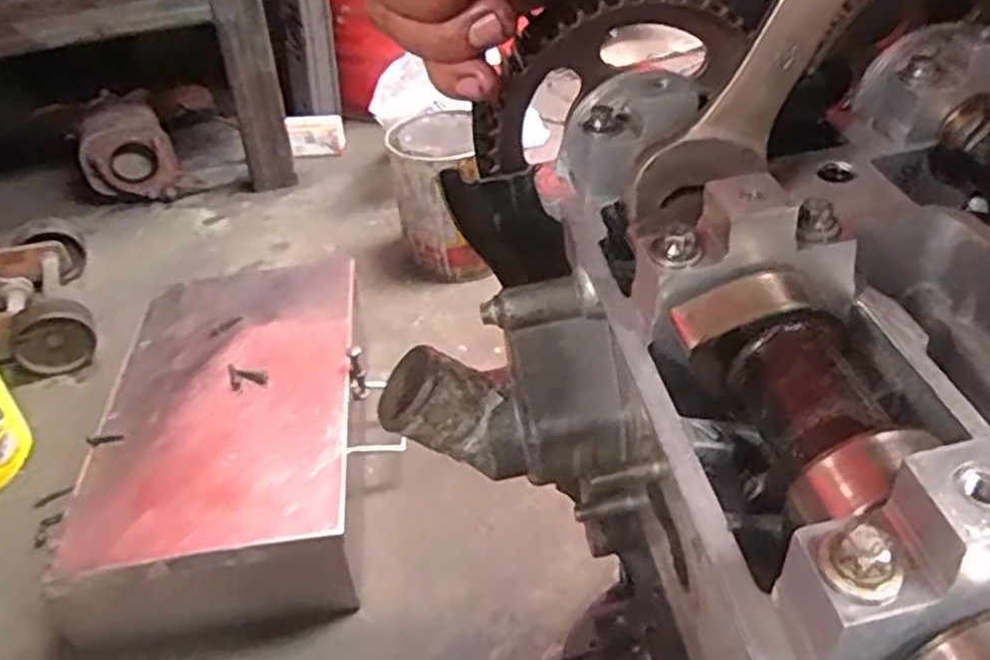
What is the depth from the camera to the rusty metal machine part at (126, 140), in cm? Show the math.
Opposite edges: (133, 91), (133, 201)
Physical size parallel to the image plane ~ 18.0 cm
Size in pixels = 201 - 91 = 110 px
Focal length ~ 790 px
Distance = focal length * physical size / size in pixels = 790 * 18.0 / 110 = 129.3 cm
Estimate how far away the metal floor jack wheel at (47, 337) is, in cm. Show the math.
Opposite edges: (7, 337), (98, 337)
Physical size parallel to the image plane ~ 11.3 cm
Size in pixels = 98 - 7 = 91 px
Distance = focal length * physical size / size in pixels = 790 * 11.3 / 91 = 98.1 cm
